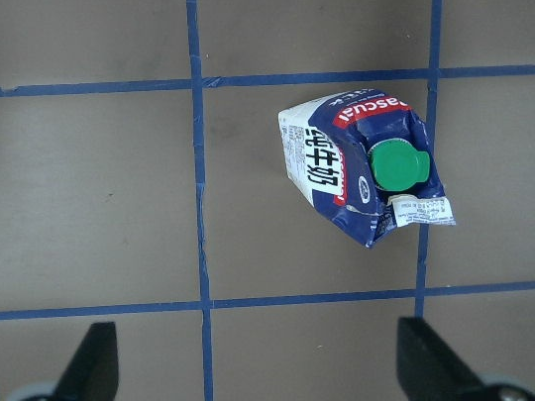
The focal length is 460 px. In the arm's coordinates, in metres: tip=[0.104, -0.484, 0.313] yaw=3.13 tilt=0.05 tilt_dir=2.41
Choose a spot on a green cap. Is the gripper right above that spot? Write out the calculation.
Green cap: pixel (399, 167)
Spot straight below the gripper: (221, 176)
Gap right in the image ≈ 0.102 m
Gap up in the image ≈ 0.035 m
Image right, in the arm's axes = (cos(yaw), sin(yaw)) = (cos(3.13), sin(3.13)) = (-1.000, 0.012)
Image up, in the arm's axes = (-sin(yaw), cos(yaw)) = (-0.012, -1.000)
Move = gap right × image right + gap up × image up = 0.102 × (-1.000, 0.012) + 0.035 × (-0.012, -1.000) = (-0.102, -0.034) m
Target = tip + move = (0.104, -0.484) + (-0.102, -0.034) = (0.002, -0.518) m
Length of the move = √((-0.102)² + (-0.034)²) = 0.108 m
Lined up (within 0.02 m)? 0.108 ≥ 0.02, so no
